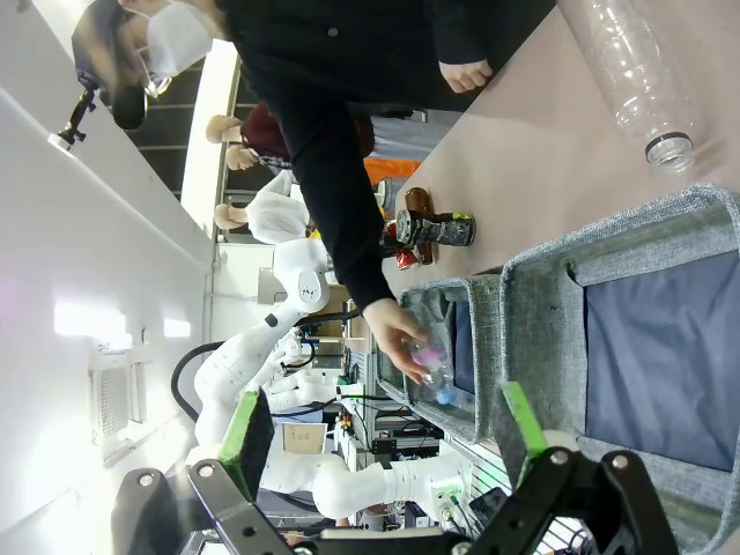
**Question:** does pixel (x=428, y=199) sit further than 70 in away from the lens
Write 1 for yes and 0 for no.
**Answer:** 0

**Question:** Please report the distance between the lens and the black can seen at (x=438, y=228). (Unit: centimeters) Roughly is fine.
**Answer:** 69

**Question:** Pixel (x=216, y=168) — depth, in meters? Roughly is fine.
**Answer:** 5.84

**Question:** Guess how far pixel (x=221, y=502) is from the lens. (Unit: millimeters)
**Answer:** 85

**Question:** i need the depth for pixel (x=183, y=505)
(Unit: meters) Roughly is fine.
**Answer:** 0.09

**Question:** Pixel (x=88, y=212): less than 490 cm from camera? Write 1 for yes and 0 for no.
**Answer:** 1

